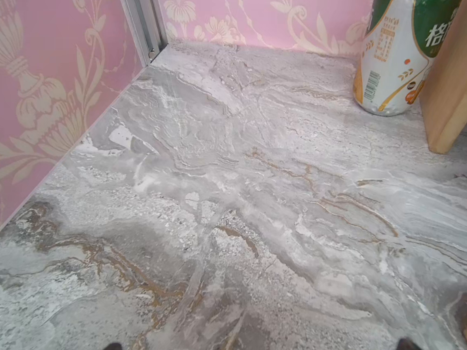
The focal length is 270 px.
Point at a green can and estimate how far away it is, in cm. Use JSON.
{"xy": [410, 35], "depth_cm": 22.0}
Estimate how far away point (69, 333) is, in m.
0.164
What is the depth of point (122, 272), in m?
0.187
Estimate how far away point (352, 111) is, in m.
0.291
